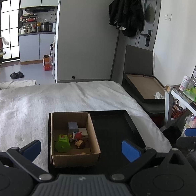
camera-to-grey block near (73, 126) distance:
46.9 cm.
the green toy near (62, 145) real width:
4.6 cm.
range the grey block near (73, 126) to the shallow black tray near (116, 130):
20.6 cm.
